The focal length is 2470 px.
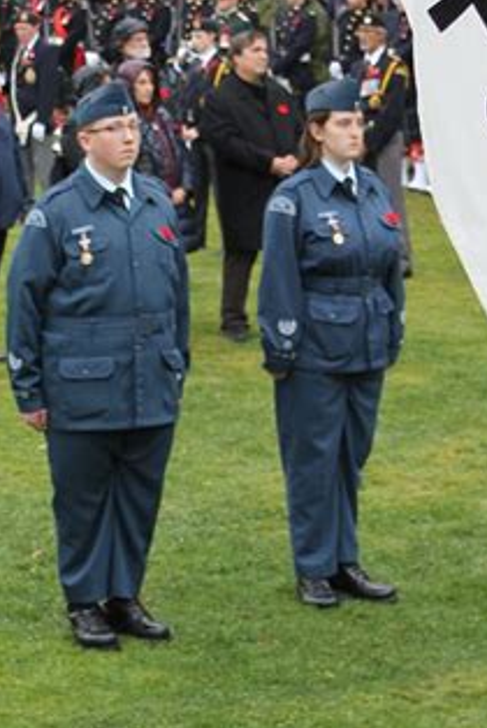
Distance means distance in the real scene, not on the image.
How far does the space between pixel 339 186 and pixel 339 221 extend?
155 millimetres

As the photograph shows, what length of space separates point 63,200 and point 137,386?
76 centimetres

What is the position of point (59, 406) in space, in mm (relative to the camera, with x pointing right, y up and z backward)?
(-685, -159, -9143)

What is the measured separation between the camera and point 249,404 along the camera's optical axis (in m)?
14.2

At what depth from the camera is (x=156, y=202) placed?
9.45 m

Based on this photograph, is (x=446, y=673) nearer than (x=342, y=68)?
Yes

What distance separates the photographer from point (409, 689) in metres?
8.97

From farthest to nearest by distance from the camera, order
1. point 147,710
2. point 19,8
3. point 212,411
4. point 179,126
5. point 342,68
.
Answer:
point 19,8
point 342,68
point 179,126
point 212,411
point 147,710

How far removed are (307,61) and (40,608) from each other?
17068mm

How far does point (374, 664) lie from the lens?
928 centimetres

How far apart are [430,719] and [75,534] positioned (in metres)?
1.59

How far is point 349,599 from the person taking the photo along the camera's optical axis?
33.4 feet

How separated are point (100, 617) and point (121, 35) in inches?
306

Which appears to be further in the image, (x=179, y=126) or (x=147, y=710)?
(x=179, y=126)

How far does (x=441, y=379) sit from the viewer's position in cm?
1512

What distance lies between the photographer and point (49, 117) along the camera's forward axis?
22949 mm

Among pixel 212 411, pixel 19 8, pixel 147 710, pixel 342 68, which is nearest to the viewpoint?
pixel 147 710

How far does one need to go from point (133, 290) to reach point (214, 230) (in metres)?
13.0

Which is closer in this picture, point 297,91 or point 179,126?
point 179,126

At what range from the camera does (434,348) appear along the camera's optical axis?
1618 cm

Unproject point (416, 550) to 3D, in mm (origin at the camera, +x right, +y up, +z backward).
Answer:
(766, -829, -10986)

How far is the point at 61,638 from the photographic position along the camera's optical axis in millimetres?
9609

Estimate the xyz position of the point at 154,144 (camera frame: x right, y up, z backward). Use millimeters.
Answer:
(-569, 1398, -15719)
